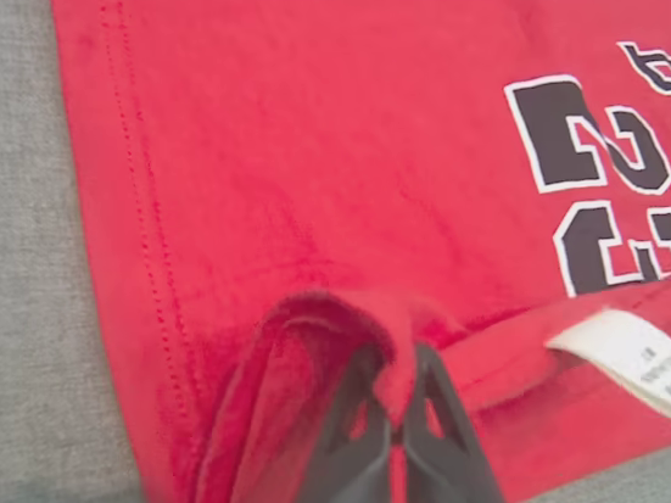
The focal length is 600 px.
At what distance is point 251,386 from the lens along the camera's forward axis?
5.33 inches

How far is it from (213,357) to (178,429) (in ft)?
0.06

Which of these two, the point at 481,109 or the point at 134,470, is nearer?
the point at 134,470

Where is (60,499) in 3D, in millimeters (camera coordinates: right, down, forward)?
(-54, 49, 120)

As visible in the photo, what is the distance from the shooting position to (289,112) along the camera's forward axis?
173 mm

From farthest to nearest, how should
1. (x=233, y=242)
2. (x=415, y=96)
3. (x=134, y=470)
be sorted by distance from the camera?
(x=415, y=96) → (x=233, y=242) → (x=134, y=470)

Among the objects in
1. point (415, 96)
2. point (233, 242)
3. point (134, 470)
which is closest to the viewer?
point (134, 470)

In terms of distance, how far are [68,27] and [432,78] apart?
0.10 metres

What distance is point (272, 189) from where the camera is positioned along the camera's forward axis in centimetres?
16.1

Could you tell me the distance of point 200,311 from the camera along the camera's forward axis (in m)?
0.14

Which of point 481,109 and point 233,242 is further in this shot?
point 481,109

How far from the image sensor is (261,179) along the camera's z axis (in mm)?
161

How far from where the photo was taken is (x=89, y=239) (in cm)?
14.0

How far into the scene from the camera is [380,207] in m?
0.17

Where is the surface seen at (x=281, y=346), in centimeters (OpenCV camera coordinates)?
(-1.2, 2.2, 14.1)

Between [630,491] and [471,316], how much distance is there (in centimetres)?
7.9

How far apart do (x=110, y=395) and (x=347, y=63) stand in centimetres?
11.7

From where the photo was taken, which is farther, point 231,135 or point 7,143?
point 231,135

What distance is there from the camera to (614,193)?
0.20 metres

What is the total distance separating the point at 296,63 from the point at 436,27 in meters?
0.06

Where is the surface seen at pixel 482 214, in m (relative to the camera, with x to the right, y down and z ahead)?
(0.046, -0.011, 0.184)

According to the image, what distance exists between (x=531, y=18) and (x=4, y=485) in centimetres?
21.7

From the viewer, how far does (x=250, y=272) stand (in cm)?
14.9
